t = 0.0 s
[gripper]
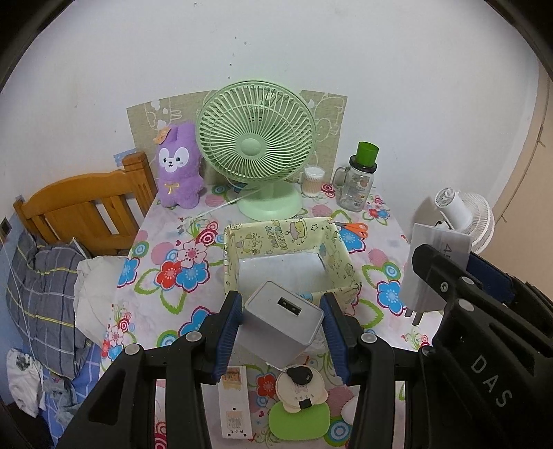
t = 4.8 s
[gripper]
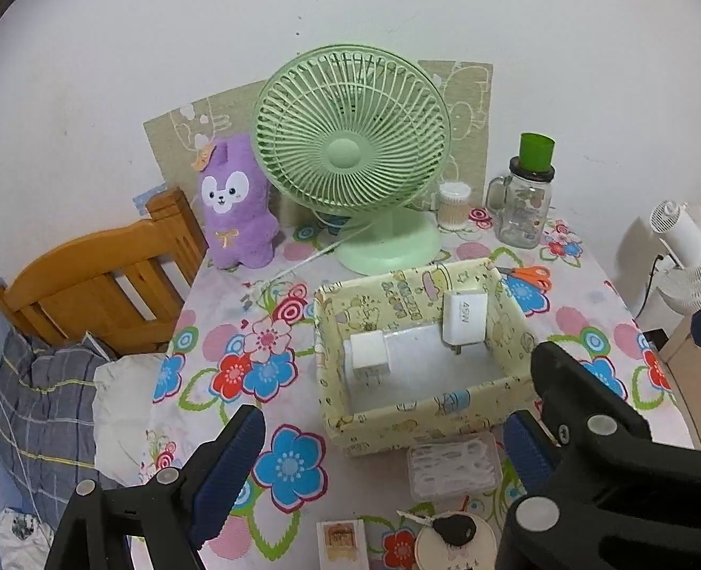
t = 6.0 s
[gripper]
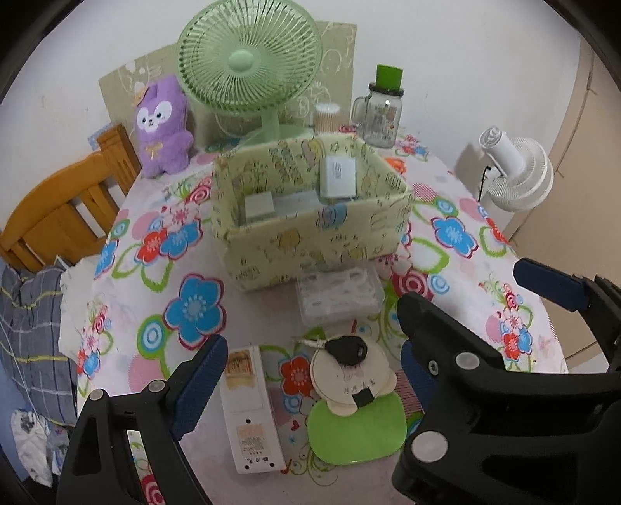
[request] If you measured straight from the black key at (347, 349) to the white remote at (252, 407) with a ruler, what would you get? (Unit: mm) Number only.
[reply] 101
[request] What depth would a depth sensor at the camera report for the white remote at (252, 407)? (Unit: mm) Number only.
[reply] 179
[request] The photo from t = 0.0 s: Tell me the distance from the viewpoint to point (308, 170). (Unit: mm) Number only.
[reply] 551
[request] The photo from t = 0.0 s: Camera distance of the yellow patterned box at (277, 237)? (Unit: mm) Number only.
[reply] 393
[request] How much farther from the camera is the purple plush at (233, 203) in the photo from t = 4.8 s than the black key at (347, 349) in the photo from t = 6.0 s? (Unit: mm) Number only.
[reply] 269
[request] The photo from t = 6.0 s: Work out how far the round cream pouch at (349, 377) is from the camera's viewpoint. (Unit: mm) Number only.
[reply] 200
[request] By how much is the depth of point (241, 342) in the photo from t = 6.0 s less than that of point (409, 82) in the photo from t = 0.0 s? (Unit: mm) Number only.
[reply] 157
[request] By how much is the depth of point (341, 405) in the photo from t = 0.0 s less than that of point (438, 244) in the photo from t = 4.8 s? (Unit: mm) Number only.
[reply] 256
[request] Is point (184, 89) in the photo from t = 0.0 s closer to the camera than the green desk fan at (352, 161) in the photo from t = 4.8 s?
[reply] No
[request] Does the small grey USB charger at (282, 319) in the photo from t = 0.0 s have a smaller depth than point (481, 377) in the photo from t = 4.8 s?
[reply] Yes
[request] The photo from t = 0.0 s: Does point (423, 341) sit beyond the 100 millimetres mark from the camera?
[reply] Yes
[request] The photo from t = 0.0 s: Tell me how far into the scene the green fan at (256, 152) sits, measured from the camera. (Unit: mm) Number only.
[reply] 334
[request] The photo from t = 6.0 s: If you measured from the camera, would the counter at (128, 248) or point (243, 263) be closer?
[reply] point (243, 263)
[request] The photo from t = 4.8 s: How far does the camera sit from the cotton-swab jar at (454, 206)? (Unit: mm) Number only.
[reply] 508
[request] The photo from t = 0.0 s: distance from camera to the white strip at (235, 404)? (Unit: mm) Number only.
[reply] 234
